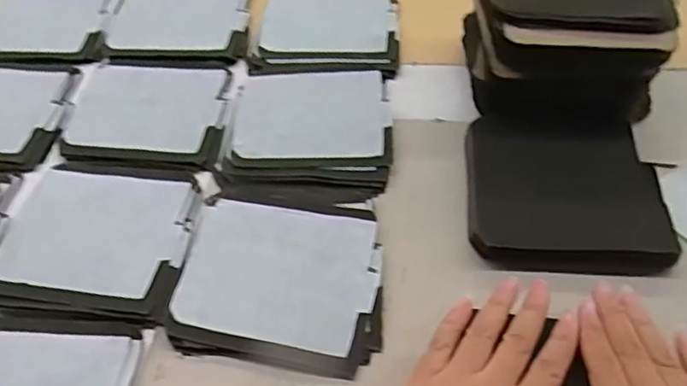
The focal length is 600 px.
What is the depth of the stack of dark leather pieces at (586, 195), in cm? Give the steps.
Endpoints: (467, 235), (677, 236)
Actual size ≈ 16.2 cm
Size in the image = √((677 − 467)² + (236 − 235)²) = 210 px
Depth = focal length × actual size / size in the image = 600 × 16.2 / 210 = 46.3 cm
